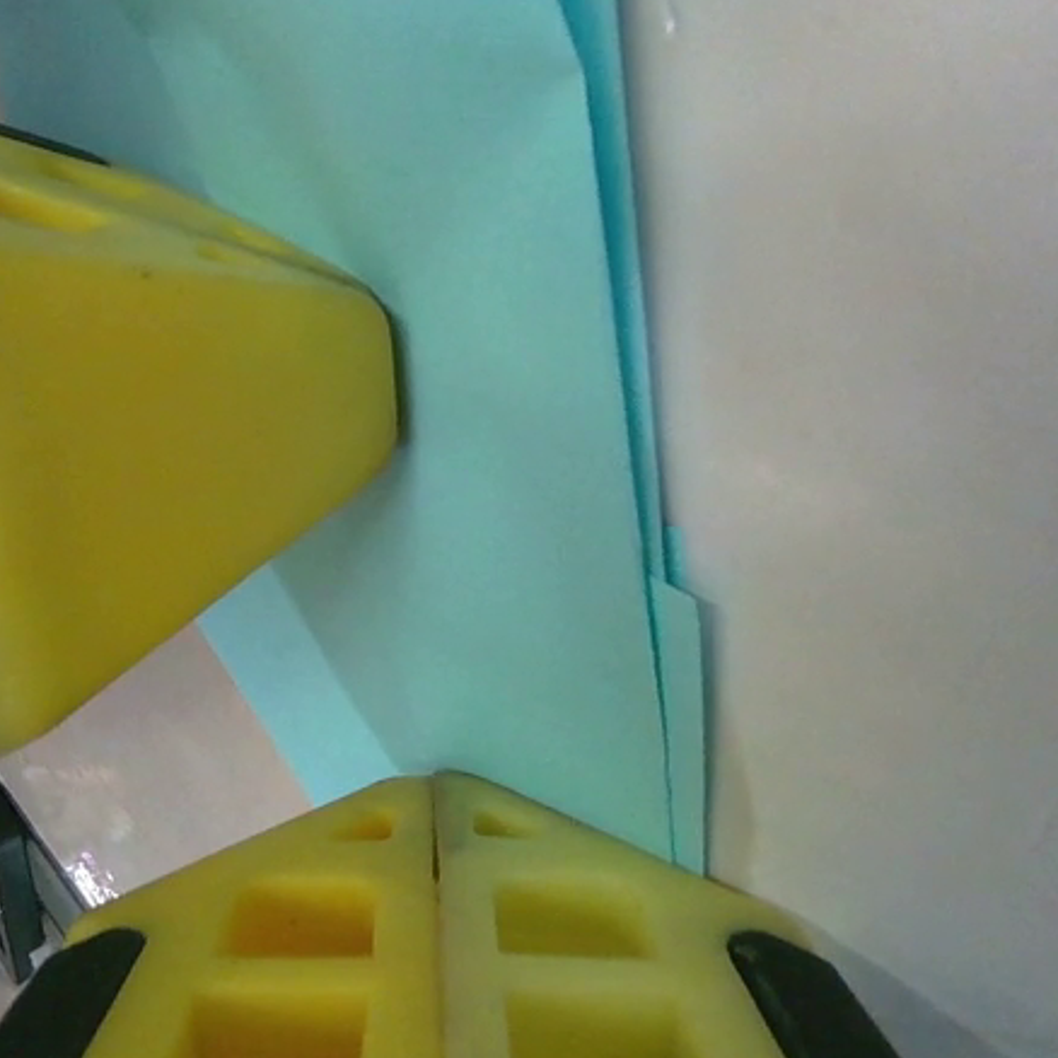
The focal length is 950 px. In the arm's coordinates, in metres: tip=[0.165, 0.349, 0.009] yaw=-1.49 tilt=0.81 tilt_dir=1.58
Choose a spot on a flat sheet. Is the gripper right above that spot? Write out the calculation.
Flat sheet: pixel (479, 392)
Spot straight below the gripper: (449, 820)
Gap right in the picture ≈ 0.004 m
Gap up in the picture ≈ 0.046 m
Picture right, in the arm's axes = (cos(yaw), sin(yaw)) = (cos(-1.49), sin(-1.49)) = (0.081, -0.997)
Picture up, in the arm's axes = (-sin(yaw), cos(yaw)) = (0.997, 0.081)
Move = gap right × picture right + gap up × picture up = 0.004 × (0.081, -0.997) + 0.046 × (0.997, 0.081) = (0.046, 0.000) m
Target = tip + move = (0.165, 0.349) + (0.046, 0.000) = (0.211, 0.349) m
Length of the move = √(0.046² + 0.000²) = 0.046 m
Lined up (within 0.02 m)? 0.046 ≥ 0.02, so no
